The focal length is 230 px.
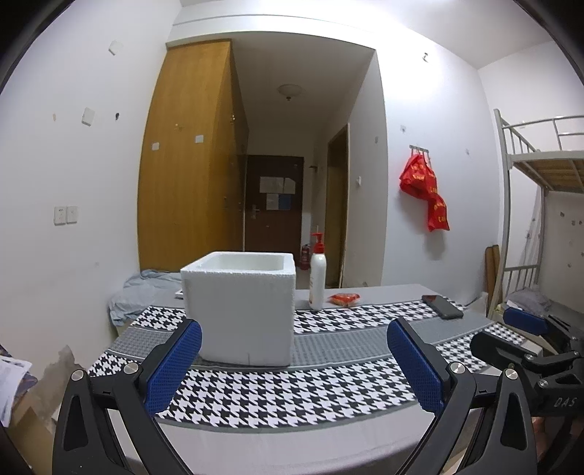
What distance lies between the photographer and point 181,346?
85 mm

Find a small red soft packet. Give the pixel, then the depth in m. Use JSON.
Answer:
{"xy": [344, 299], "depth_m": 0.600}

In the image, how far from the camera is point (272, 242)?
4.098 meters

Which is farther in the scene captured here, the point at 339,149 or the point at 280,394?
the point at 339,149

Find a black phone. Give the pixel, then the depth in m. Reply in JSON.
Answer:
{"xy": [442, 306], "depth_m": 0.536}

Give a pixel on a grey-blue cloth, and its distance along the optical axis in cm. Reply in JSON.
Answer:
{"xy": [144, 289], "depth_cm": 121.3}

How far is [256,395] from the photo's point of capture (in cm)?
26.8

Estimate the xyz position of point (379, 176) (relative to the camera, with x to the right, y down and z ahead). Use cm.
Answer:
(66.6, -60.2, 157.8)

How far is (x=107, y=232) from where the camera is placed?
1.010 meters

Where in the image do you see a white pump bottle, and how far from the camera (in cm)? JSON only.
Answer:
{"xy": [317, 278], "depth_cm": 55.7}

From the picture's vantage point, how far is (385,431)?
19.4cm

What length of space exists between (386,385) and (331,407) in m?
0.098

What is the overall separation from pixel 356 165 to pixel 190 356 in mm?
2249

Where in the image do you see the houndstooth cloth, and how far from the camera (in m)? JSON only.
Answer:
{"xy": [285, 387], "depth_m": 0.288}

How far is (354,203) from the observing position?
6.891ft

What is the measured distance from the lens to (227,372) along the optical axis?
12.30 inches

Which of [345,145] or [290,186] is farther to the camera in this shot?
[290,186]

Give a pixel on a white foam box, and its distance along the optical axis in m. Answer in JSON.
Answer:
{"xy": [239, 307], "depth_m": 0.307}

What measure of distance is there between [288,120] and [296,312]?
12.014 ft

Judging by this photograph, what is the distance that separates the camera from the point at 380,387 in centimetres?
27.8

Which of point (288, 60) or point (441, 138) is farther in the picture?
point (288, 60)

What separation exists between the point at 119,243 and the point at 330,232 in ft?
8.312

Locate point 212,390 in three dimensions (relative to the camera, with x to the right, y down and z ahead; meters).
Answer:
(-0.116, 0.196, 0.266)
